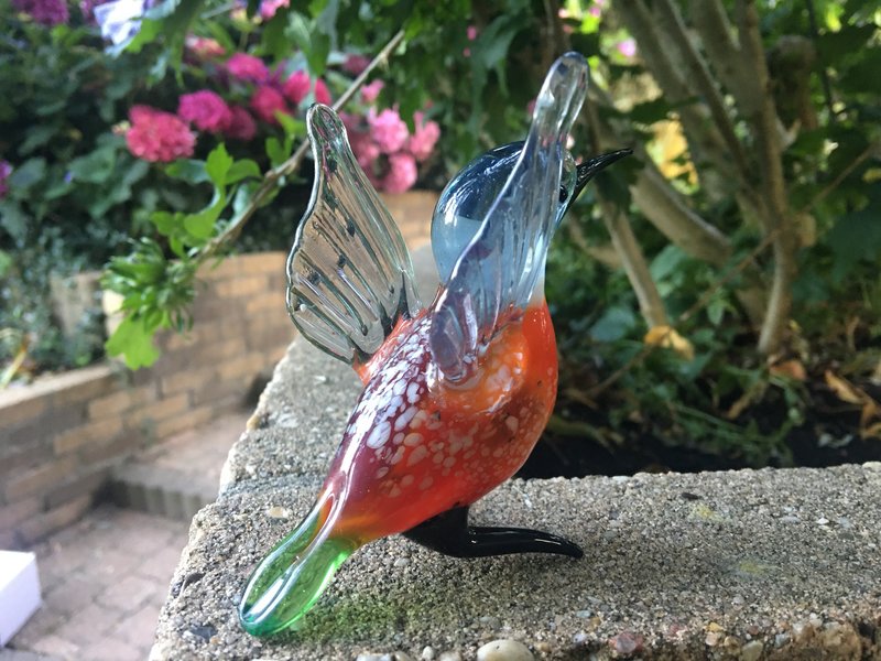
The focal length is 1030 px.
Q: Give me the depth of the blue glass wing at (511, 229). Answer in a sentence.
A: Relative to the camera, the blue glass wing at (511, 229) sits at a depth of 19.3cm.
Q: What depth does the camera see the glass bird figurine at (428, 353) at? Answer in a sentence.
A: The glass bird figurine at (428, 353) has a depth from the camera of 21.3cm.
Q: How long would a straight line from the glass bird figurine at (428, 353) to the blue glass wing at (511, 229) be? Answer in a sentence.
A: The 3D distance between the glass bird figurine at (428, 353) and the blue glass wing at (511, 229) comes to 3.4cm.
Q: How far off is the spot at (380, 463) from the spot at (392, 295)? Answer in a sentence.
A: The distance of the spot at (392, 295) from the spot at (380, 463) is about 4.5cm.
